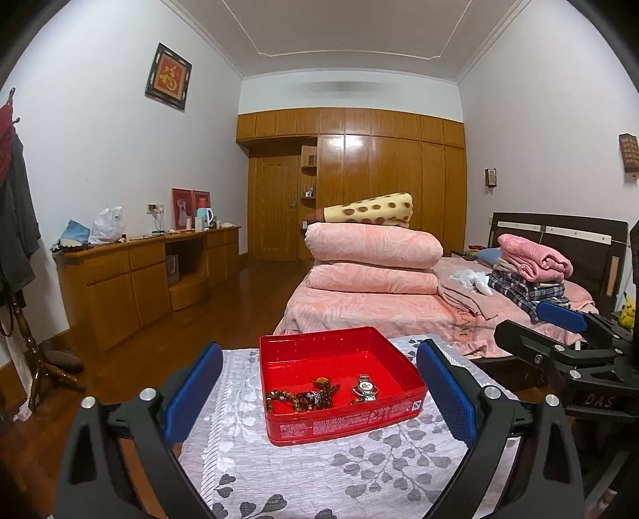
> What's the range from the camera to the wardrobe seen at (360, 144)?
10.3 ft
> I wonder if the watch seen at (364, 389) is further away from the camera than the spot at pixel (195, 314).
No
> Can you tell me which is farther away, the spot at pixel (450, 137) or the spot at pixel (256, 234)?
The spot at pixel (256, 234)
> How do the spot at pixel (357, 181) and the spot at pixel (187, 359) compare, which is closer to the camera?
The spot at pixel (187, 359)
> What is the true 3D distance from the wardrobe seen at (360, 144) to the watch seen at (364, 389)?
11.4 ft
> what depth is the spot at pixel (317, 147) at
11.0 ft
> How far from the camera would you say the spot at pixel (303, 113) is?
10.3 ft
